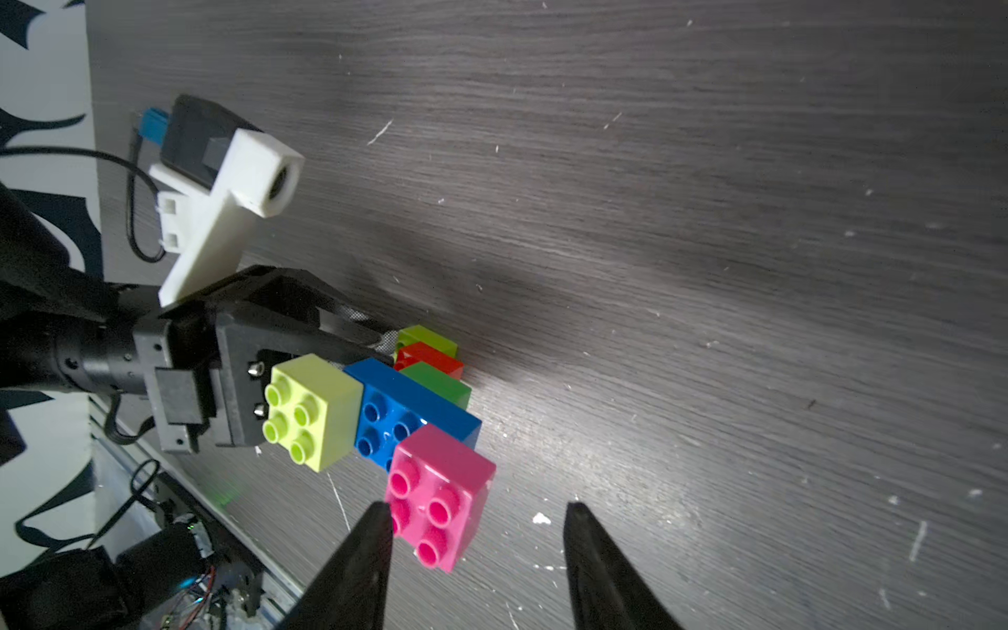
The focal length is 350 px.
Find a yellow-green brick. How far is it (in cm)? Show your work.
Location: (313, 397)
Endpoints: (269, 405), (357, 420)
Size in the image = √((357 − 269)² + (420 − 405)²) = 89 px
Actual size ≈ 3.4 cm
Distance from the camera = focal length × actual size / size in the image = 350 × 3.4 / 89 = 13.4 cm
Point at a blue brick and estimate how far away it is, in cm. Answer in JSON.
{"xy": [400, 405], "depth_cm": 14.3}
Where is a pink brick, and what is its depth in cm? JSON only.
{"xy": [439, 475], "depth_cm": 11.5}
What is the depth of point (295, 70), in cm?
25.1
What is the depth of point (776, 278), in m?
0.144
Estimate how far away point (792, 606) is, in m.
0.156
